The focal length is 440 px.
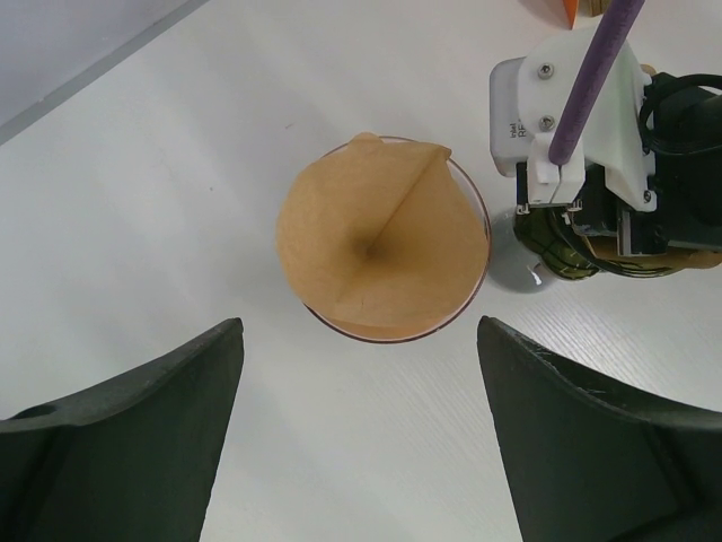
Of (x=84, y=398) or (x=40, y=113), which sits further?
(x=40, y=113)

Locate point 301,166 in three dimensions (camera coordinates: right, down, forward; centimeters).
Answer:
(-6.7, -11.4, 46.6)

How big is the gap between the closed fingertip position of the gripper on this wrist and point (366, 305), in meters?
0.095

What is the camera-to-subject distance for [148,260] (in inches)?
17.89

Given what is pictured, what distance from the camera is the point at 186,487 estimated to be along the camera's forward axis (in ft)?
0.335

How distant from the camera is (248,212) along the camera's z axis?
46.0 cm

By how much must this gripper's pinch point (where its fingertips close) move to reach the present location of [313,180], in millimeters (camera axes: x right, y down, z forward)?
(-26, -69, 91)

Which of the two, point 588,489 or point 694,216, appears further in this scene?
point 694,216

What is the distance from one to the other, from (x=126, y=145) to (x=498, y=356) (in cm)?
47.9

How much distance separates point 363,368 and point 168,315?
8.11 inches

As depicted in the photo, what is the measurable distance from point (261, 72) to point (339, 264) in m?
0.305

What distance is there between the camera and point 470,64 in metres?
0.478

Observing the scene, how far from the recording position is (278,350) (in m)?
0.444

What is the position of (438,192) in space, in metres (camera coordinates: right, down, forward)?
(0.042, -0.047, 0.251)

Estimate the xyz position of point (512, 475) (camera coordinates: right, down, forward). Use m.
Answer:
(0.039, 0.054, 0.117)

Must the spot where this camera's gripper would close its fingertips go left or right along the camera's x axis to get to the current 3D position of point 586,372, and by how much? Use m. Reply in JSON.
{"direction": "right", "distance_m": 0.050}

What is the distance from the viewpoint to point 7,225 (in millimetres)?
459

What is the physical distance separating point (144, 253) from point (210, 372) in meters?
0.389

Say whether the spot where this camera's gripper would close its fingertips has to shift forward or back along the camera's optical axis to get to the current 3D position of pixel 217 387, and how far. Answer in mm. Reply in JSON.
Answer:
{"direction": "back", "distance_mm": 27}

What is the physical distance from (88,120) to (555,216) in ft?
1.581

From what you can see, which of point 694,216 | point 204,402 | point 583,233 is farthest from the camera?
point 583,233

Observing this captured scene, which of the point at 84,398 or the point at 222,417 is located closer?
the point at 84,398

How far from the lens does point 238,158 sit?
46.7cm

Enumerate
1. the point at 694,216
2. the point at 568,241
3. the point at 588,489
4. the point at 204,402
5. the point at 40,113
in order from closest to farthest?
1. the point at 588,489
2. the point at 204,402
3. the point at 694,216
4. the point at 568,241
5. the point at 40,113

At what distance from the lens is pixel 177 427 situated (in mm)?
97

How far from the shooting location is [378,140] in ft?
0.752

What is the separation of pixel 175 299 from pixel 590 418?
44.0cm
